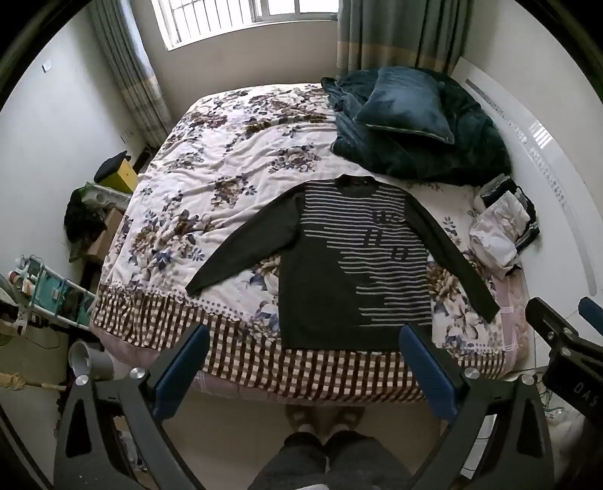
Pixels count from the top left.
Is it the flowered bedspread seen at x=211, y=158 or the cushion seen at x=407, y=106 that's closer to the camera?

The cushion

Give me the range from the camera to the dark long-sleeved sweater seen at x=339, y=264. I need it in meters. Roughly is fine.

0.69 meters

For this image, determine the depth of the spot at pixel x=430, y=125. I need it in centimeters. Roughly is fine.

69 centimeters

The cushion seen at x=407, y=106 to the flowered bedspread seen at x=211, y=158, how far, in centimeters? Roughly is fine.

88 centimeters

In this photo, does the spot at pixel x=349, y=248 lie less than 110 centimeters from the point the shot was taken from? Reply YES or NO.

YES

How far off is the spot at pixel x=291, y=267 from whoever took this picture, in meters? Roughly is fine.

0.69 meters

